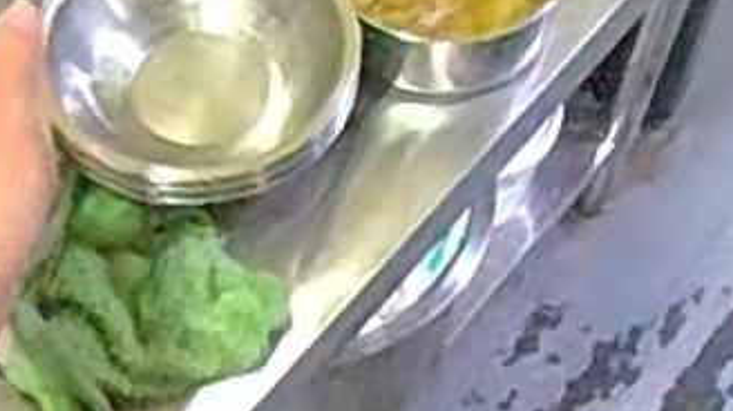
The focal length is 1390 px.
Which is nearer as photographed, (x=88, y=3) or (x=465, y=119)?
(x=88, y=3)

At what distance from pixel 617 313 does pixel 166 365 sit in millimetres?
978

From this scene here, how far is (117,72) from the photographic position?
0.74 metres

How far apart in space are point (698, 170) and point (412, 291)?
72.7 centimetres

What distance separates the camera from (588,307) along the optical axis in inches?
61.96

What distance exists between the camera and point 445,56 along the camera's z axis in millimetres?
792

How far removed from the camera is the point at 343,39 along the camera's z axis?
0.72 metres

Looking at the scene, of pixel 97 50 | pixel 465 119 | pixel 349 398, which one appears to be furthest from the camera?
pixel 349 398

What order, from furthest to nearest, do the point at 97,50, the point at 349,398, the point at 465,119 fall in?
1. the point at 349,398
2. the point at 465,119
3. the point at 97,50

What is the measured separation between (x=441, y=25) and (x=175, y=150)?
6.84 inches

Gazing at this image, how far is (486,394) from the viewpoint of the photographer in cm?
152.0

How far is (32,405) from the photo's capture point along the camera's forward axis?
0.69 metres

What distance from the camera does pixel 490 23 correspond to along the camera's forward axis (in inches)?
31.86

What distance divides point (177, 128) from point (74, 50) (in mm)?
82

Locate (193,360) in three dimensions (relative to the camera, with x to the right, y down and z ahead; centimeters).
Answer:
(-8.3, 7.5, 67.3)

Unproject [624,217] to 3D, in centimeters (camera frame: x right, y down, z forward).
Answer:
(30.6, 1.4, 163.6)

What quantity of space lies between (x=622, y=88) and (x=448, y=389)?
0.38 m

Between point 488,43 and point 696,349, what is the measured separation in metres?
0.87

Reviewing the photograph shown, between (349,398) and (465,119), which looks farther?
(349,398)

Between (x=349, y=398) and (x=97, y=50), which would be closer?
(x=97, y=50)

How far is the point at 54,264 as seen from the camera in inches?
27.91

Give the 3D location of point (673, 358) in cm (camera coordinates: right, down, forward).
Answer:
(34.5, 17.2, 155.1)

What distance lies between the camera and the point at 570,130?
4.798ft
